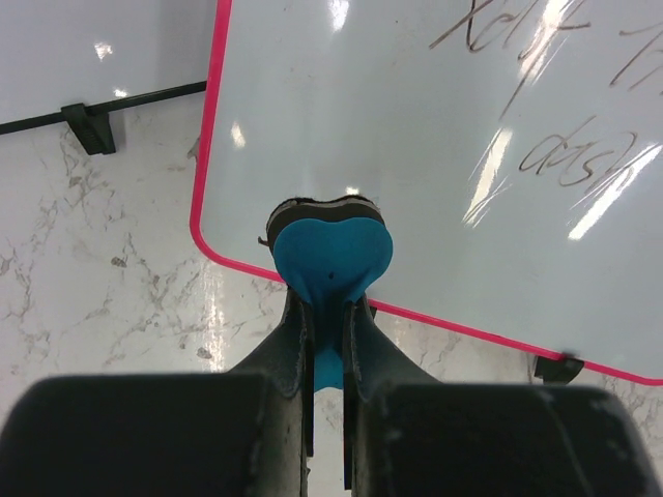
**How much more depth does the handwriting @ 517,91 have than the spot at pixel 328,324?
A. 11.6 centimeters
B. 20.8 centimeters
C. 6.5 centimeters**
C. 6.5 centimeters

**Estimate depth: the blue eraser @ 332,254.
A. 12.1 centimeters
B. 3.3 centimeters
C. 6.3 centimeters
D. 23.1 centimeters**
A. 12.1 centimeters

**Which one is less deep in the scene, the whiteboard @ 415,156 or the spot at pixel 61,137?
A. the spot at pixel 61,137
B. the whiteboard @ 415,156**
B. the whiteboard @ 415,156

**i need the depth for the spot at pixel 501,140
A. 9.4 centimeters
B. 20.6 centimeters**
B. 20.6 centimeters

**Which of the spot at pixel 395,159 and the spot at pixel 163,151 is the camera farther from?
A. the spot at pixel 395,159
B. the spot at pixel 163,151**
B. the spot at pixel 163,151

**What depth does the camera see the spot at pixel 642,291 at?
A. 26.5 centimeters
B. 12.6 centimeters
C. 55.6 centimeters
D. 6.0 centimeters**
A. 26.5 centimeters

